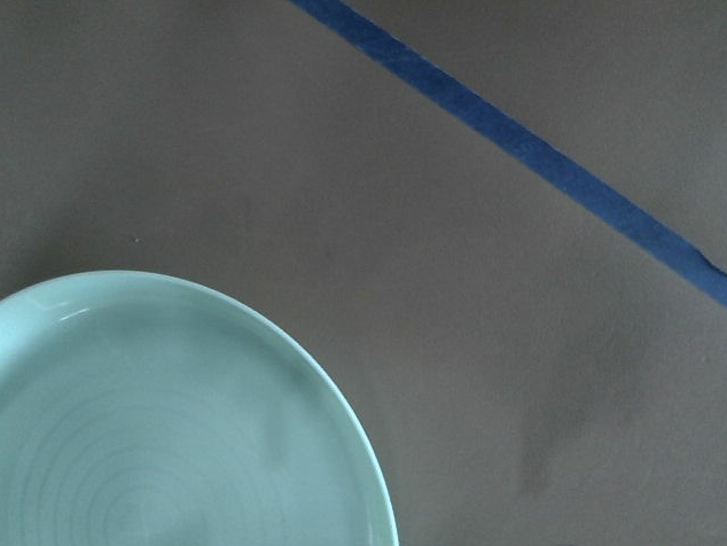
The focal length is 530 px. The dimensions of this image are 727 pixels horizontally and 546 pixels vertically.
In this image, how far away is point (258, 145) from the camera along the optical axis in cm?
18.8

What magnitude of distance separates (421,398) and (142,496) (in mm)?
102

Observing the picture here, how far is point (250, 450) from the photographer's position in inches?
7.07

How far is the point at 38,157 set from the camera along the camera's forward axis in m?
0.201

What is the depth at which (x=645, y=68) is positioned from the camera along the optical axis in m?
0.170

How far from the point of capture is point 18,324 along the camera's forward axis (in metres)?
0.180

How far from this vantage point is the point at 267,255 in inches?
7.36

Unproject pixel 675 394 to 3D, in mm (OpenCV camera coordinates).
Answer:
(98, 38, 167)

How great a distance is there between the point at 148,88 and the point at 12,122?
0.057 m

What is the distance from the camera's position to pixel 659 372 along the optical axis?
167 mm

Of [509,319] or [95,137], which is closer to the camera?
[509,319]

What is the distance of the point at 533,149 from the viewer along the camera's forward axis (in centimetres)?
17.4

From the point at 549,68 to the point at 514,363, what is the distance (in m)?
0.097

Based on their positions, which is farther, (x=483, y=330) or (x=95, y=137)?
(x=95, y=137)

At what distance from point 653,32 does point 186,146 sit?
161 mm

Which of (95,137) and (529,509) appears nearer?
(529,509)

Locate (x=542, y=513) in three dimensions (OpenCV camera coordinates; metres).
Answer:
(0.058, 0.078, 0.172)

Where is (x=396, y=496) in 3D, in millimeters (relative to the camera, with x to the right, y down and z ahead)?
(11, 75, 179)

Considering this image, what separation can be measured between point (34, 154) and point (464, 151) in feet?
0.524

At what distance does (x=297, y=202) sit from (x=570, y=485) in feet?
0.426

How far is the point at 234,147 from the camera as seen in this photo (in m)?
0.190
